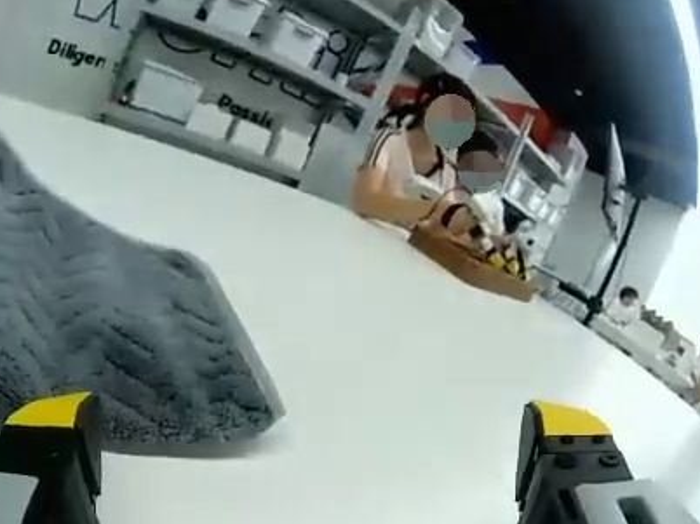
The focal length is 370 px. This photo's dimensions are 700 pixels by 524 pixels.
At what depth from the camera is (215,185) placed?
0.590m

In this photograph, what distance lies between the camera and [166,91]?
1.727 meters

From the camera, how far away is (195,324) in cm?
18.2

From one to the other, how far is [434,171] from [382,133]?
10.37 inches

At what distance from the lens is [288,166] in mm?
2248

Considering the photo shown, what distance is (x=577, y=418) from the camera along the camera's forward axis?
0.090m

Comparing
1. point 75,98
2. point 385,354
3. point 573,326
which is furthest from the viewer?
point 75,98

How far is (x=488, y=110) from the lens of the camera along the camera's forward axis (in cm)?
278.3

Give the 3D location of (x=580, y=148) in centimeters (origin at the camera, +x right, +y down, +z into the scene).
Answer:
(341.8, -154.0, 442.9)

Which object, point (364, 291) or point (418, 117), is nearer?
point (364, 291)

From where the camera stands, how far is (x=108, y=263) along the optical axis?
0.604ft

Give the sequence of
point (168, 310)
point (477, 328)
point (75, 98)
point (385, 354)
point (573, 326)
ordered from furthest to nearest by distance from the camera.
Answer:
point (75, 98), point (573, 326), point (477, 328), point (385, 354), point (168, 310)

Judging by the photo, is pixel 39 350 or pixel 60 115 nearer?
pixel 39 350

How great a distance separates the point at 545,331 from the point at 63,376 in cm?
82.5

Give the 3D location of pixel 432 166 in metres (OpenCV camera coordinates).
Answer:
(0.303, -0.337, 1.275)

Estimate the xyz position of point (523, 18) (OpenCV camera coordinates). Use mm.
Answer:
(1619, -2071, 2465)

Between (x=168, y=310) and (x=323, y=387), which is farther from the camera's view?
(x=323, y=387)

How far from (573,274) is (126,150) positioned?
18.480 ft

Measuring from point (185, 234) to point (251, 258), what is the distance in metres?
0.072

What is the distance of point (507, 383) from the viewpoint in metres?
0.359

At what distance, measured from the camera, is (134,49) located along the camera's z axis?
1.793 meters

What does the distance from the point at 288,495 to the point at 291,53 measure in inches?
82.26

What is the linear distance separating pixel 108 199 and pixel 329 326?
257 millimetres
